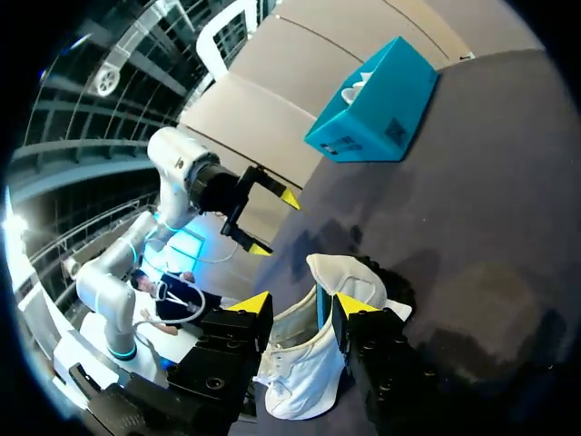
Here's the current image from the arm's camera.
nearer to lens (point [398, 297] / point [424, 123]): Point [398, 297]
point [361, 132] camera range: 310 mm
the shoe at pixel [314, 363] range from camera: 158 mm
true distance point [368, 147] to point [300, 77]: 1653 mm
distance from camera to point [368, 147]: 357 mm
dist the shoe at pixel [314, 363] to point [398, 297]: 114 mm
